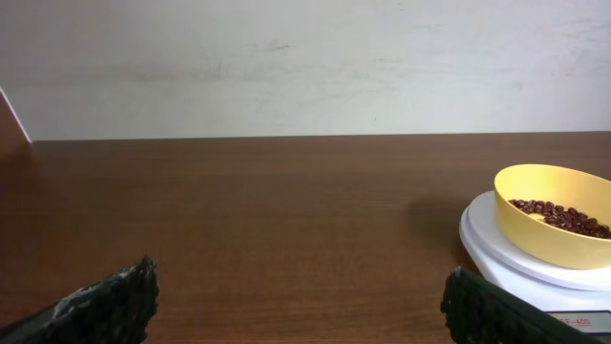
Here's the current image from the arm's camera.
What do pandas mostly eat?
Bamboo

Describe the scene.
A dark brown wooden surface stretches back to a pale wall. On the right, a yellow bowl holding dark red beans sits on a white device that looks like a scale. Two dark gripper fingers show at the bottom corners.

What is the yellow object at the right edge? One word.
Bowl

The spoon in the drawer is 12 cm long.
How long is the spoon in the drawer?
12 cm

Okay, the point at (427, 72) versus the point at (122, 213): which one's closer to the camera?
the point at (122, 213)

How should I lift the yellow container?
Keep it level to avoid spills.

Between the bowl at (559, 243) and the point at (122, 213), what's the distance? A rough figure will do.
475 millimeters

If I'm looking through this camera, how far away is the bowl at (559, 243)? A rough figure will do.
248 millimeters

